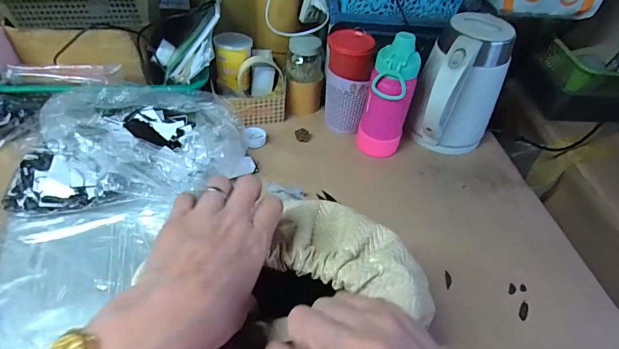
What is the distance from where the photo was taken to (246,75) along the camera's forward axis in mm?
743

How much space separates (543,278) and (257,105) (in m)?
0.533

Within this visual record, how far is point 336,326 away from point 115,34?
62.7 cm

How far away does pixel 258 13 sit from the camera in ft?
2.433

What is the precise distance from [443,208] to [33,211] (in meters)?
0.624

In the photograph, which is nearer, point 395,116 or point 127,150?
point 127,150

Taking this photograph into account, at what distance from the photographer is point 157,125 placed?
2.102 ft

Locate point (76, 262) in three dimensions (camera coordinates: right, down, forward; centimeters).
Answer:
(-30.1, 11.3, 48.9)

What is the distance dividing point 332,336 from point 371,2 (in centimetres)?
61.6

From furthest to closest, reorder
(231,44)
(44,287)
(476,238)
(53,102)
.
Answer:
(231,44) → (476,238) → (53,102) → (44,287)

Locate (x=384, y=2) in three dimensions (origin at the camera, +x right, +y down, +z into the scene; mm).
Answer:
(133, -306, 675)

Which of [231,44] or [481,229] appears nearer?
[481,229]

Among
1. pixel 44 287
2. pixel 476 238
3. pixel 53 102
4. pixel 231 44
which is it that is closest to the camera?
pixel 44 287

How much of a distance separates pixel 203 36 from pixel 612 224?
31.09 inches

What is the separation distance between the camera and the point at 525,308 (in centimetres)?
50.4

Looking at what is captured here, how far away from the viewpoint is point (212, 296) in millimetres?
218

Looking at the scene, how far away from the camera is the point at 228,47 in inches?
26.97

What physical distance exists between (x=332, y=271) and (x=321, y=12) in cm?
58.2

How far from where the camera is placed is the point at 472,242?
1.979ft

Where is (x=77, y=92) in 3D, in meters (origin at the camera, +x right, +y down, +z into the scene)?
(-0.349, -0.123, 0.569)

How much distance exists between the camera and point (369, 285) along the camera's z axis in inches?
11.40

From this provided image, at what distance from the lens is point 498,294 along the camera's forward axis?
1.715 feet
